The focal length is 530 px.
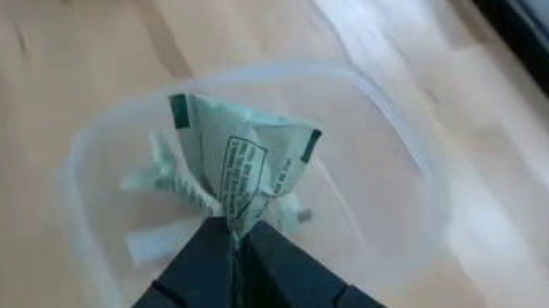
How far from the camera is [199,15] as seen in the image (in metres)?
0.285

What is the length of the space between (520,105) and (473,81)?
33 millimetres

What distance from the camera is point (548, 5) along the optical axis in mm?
2219

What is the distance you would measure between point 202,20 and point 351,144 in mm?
103

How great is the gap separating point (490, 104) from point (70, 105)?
0.246 metres

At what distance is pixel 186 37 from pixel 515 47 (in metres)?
0.227

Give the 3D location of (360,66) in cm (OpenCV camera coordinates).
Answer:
(4.8, -5.0, 31.3)

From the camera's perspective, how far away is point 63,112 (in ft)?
0.734

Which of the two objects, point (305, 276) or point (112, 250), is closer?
point (305, 276)

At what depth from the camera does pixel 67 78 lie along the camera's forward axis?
0.233 m

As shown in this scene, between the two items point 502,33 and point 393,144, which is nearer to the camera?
point 393,144

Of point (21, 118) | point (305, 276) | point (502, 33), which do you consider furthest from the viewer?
point (502, 33)

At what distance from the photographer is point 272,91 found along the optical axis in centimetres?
27.7

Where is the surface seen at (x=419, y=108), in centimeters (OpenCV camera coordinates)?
(8.0, -2.6, 31.4)

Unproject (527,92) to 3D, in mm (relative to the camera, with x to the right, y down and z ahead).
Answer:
(158, -39, 360)

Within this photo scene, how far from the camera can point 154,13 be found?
0.273m

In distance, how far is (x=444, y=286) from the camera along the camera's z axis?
25.8cm

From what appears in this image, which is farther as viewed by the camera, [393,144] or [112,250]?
[393,144]

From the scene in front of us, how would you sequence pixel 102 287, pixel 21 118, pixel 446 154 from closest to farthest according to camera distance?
1. pixel 102 287
2. pixel 21 118
3. pixel 446 154

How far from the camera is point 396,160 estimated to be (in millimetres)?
287

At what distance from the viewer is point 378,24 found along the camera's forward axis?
1.111 feet

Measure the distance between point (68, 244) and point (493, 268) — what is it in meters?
0.203

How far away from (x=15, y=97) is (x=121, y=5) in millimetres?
80
